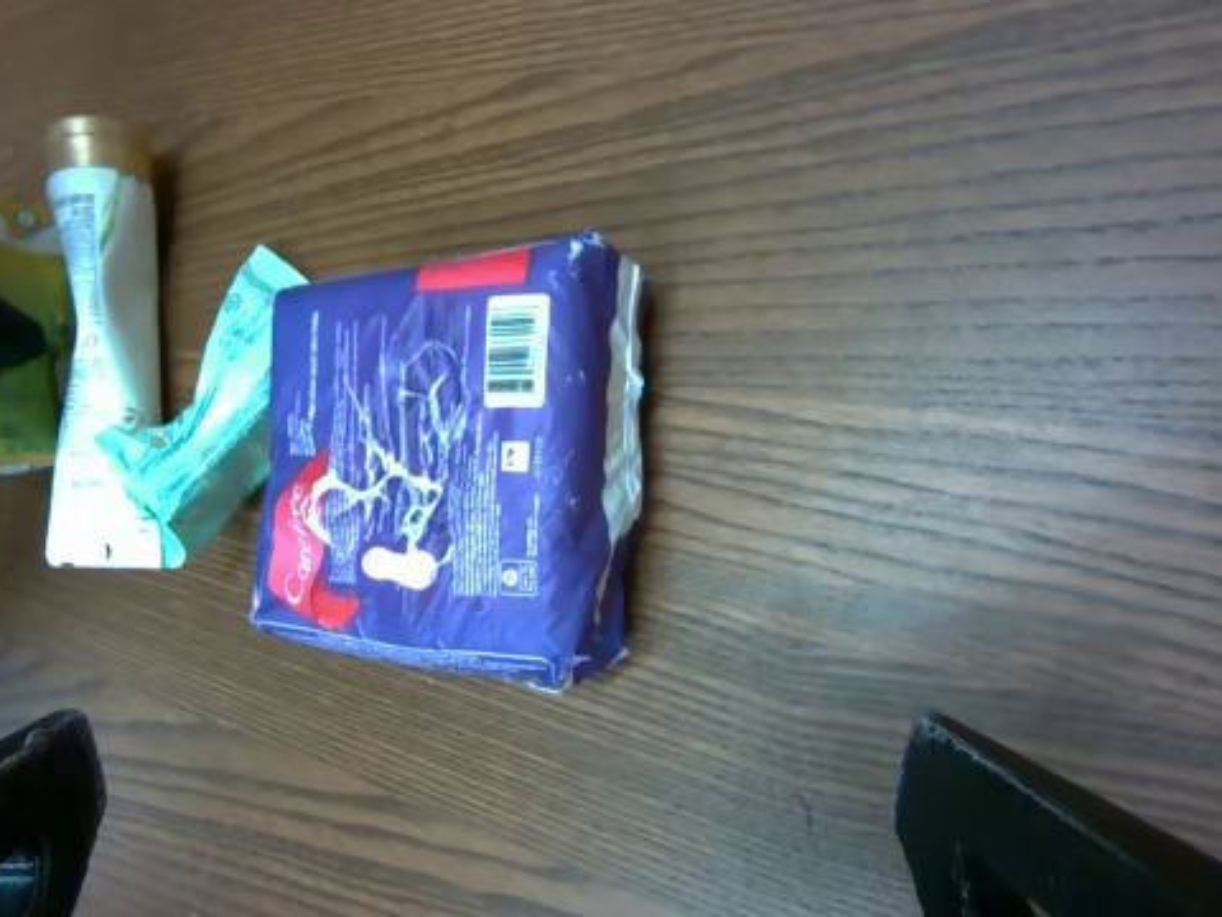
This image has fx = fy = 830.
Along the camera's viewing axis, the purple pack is 10 inches out.
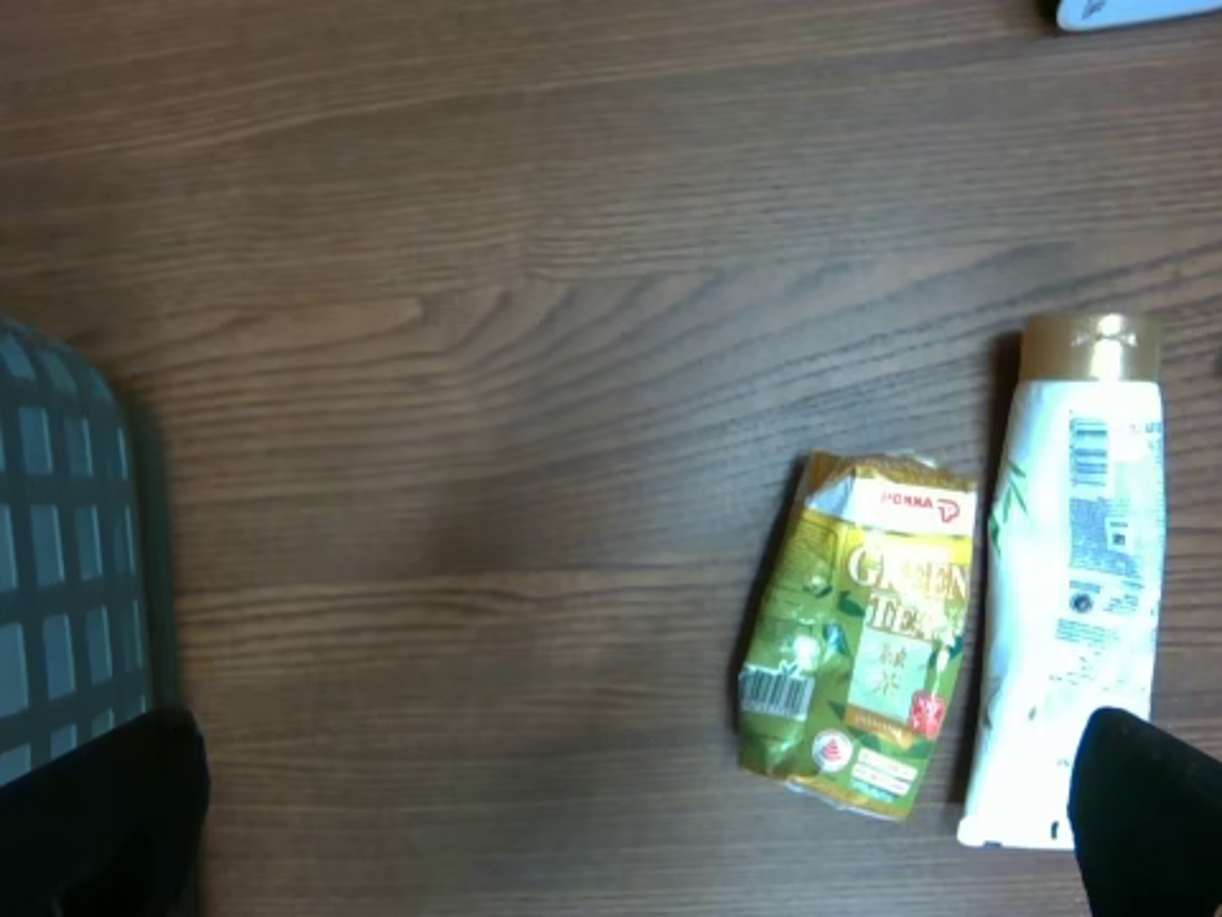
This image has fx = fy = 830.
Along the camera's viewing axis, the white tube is 12 inches out.
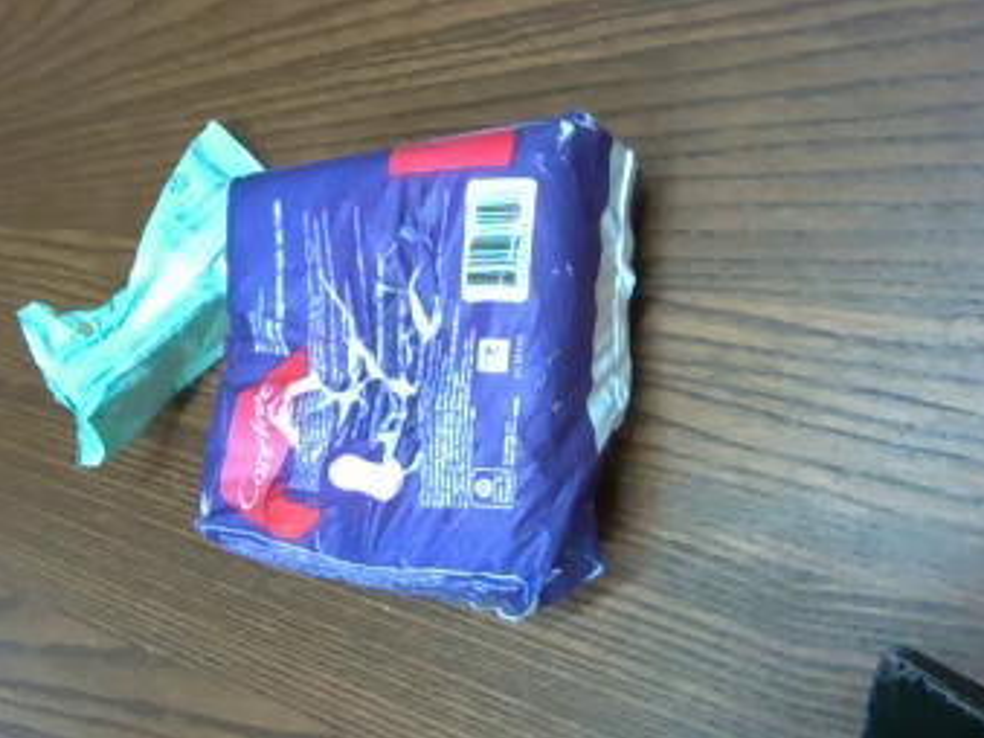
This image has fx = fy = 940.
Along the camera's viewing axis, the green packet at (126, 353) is 14 inches out.
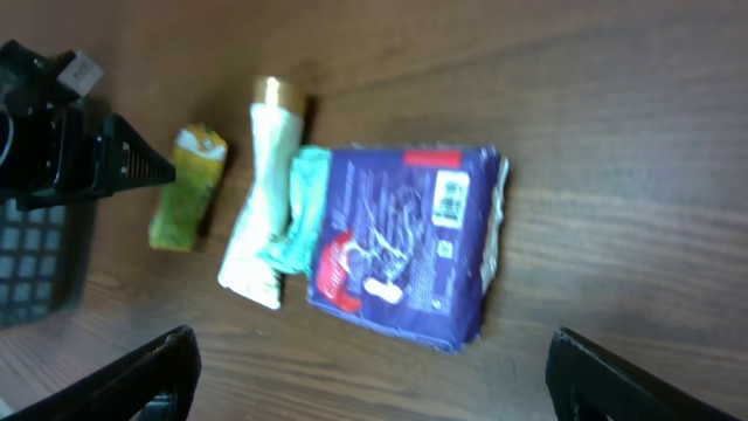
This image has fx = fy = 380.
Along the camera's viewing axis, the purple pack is 10 inches out.
